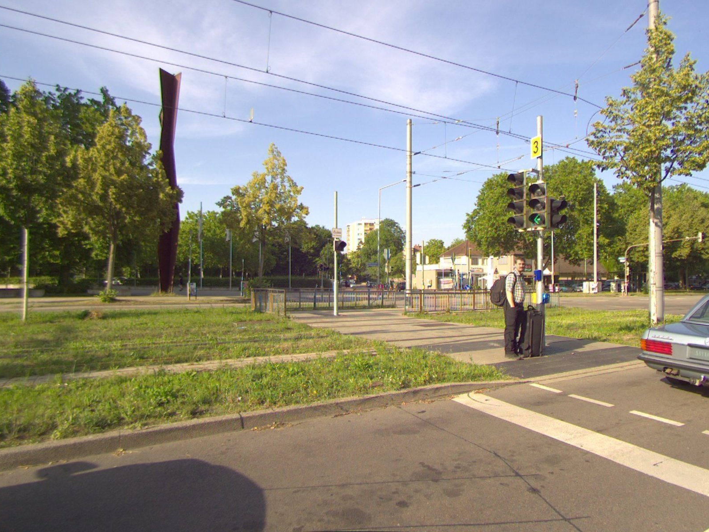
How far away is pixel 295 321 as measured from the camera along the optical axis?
12424 millimetres

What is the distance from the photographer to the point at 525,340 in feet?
25.2

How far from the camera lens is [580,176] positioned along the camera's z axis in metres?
51.1

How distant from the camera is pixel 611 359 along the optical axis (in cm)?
723

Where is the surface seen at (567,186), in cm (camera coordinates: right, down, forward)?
(2523, -903, 5134)

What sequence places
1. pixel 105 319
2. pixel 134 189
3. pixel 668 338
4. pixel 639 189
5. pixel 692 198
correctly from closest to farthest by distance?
1. pixel 668 338
2. pixel 639 189
3. pixel 105 319
4. pixel 134 189
5. pixel 692 198

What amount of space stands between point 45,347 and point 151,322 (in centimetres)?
387

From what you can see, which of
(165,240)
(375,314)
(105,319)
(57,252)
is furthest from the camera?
(165,240)

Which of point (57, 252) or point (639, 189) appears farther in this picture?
point (57, 252)

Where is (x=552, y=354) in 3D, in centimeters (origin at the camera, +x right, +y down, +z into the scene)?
(346, 149, 757)

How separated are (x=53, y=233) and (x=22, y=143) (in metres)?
25.1

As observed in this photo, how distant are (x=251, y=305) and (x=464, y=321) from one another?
9.01 metres

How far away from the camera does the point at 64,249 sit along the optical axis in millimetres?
33871

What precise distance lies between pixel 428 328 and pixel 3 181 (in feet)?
39.1

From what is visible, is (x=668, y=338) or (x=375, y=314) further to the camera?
(x=375, y=314)

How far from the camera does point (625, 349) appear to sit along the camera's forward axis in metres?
5.49

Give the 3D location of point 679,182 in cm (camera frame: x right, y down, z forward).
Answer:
(5318, -1310, 7085)

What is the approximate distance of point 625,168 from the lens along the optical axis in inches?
396

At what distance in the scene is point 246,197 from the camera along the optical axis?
95.7ft

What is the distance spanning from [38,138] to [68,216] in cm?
1300

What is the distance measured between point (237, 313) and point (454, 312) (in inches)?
307

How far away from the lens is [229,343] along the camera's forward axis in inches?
335

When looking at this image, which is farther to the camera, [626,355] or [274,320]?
[274,320]
